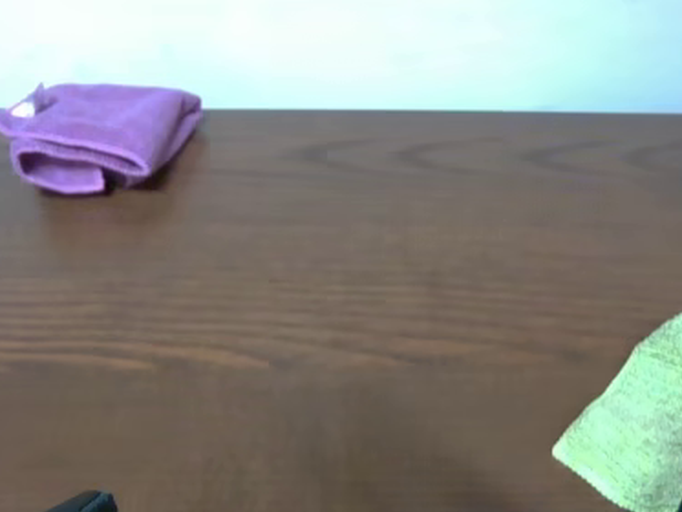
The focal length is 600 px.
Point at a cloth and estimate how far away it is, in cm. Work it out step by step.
Pixel: (86, 132)
Endpoints: (10, 138), (185, 138)
Size in pixels = 185 - 10 = 175 px
Real size ≈ 13.1 cm
Depth = focal length · real size / size in pixels = 600 · 13.1 / 175 = 44.9 cm
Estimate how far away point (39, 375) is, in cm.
31.3
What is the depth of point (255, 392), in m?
0.308
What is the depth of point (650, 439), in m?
0.292
